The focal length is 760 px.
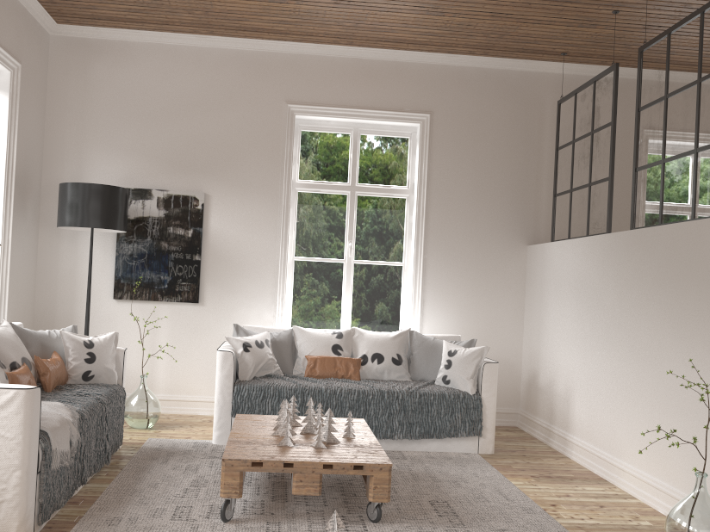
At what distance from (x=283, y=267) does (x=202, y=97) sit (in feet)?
5.07

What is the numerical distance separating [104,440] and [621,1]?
4261mm

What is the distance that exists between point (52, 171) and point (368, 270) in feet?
8.93

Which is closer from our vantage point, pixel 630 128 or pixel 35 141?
pixel 35 141

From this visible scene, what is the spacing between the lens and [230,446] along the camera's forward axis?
12.1 ft

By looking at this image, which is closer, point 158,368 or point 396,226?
point 158,368

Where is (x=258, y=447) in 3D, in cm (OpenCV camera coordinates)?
(-47, 88, 370)

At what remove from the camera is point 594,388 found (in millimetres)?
5013

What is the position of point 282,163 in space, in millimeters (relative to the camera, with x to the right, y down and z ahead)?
(-603, -844, 6321)

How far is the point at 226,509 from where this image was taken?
3.43m

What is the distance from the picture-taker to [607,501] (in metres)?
4.20

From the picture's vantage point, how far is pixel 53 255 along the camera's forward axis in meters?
6.13

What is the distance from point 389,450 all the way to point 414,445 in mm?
178

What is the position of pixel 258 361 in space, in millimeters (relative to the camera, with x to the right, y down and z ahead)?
(-675, 662, 5295)

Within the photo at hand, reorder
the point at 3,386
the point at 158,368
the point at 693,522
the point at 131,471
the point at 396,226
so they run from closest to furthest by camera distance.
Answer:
the point at 3,386, the point at 693,522, the point at 131,471, the point at 158,368, the point at 396,226

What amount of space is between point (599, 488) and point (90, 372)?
3.11m

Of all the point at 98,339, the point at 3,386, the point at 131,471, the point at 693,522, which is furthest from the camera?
the point at 98,339

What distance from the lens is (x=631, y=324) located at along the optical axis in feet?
14.9

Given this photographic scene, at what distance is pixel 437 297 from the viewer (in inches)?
253

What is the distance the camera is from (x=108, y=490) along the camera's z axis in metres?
3.86

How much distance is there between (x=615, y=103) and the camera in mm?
5230

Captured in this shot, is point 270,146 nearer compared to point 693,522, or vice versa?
point 693,522

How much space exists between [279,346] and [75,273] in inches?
73.8
